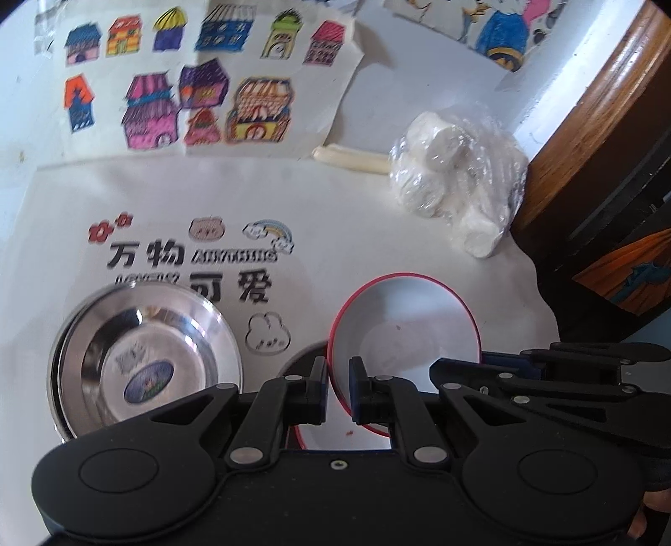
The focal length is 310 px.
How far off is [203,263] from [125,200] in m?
0.139

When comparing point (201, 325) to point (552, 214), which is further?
point (552, 214)

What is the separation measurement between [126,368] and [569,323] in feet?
3.586

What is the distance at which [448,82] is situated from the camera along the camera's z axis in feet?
1.187

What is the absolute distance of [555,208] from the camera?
0.458 meters

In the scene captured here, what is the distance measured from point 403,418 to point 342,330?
86 millimetres

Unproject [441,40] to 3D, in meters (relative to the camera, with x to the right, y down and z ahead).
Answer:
(0.133, -0.324, 0.297)

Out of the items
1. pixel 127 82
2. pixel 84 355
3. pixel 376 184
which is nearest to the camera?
pixel 84 355

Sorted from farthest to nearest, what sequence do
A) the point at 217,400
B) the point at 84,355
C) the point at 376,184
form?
1. the point at 376,184
2. the point at 84,355
3. the point at 217,400

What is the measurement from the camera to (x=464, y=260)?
421 mm

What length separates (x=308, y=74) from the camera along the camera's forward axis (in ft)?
1.044

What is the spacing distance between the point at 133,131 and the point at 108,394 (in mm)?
316

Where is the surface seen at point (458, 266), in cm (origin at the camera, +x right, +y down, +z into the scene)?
(16.4, -3.2, 41.1)

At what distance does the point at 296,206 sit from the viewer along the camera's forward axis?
0.372 meters

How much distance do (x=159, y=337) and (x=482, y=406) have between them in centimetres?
24.5

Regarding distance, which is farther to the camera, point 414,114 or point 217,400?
point 414,114

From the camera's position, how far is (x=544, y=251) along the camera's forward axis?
591 millimetres

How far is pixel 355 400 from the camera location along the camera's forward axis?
0.103 meters

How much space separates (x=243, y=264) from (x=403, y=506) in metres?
0.291

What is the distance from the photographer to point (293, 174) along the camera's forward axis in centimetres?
40.0

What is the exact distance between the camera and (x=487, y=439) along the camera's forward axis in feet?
0.200

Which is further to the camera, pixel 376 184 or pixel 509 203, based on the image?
pixel 376 184

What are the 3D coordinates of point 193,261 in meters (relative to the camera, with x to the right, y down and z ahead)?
(-0.146, -0.028, 0.290)
